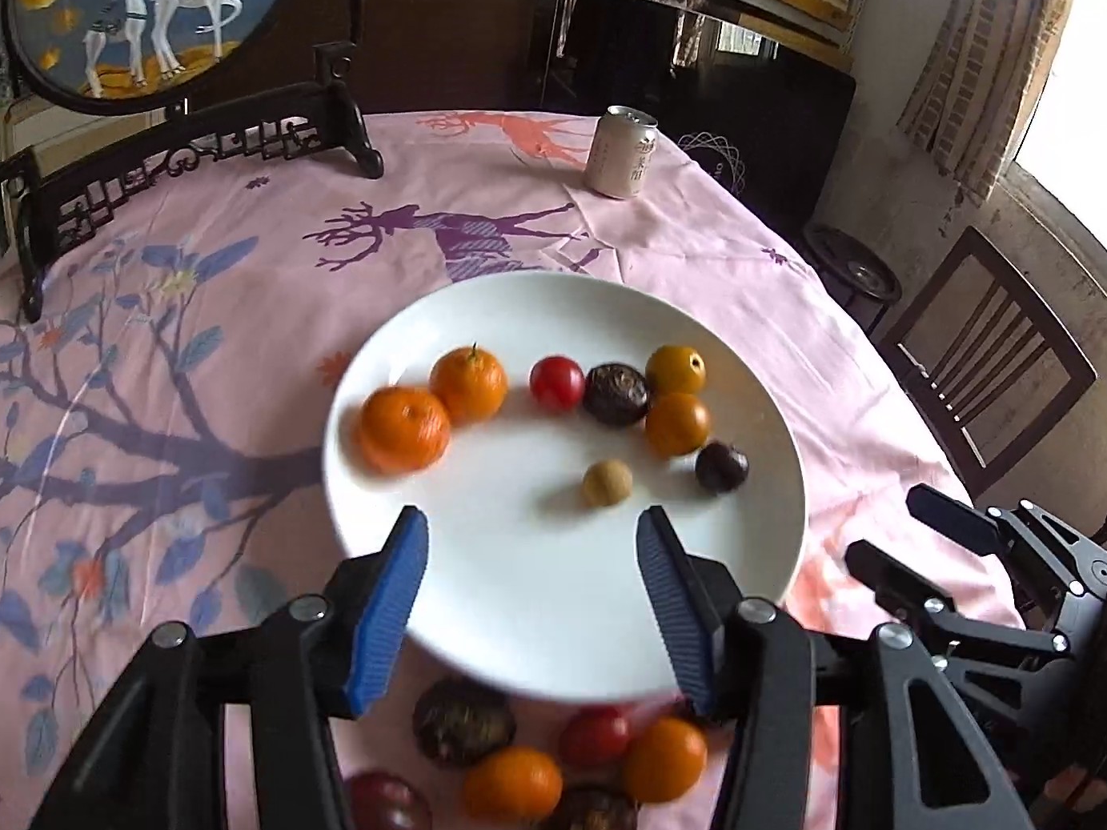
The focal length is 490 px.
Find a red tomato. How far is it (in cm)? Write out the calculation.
Position in the image: (559, 382)
Edges: (557, 355), (557, 412)
Size in pixels = 412 - 355 = 57 px
Actual size ~ 3.1 cm
Depth = focal length * actual size / size in pixels = 490 * 3.1 / 57 = 26.6 cm
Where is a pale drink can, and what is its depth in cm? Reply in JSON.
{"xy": [625, 136], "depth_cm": 43.5}
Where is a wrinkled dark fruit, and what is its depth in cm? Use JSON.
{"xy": [465, 721], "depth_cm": 15.8}
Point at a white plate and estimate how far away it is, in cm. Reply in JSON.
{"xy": [531, 595], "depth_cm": 21.4}
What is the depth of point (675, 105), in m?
1.07
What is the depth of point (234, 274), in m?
0.32
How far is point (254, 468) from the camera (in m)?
0.23
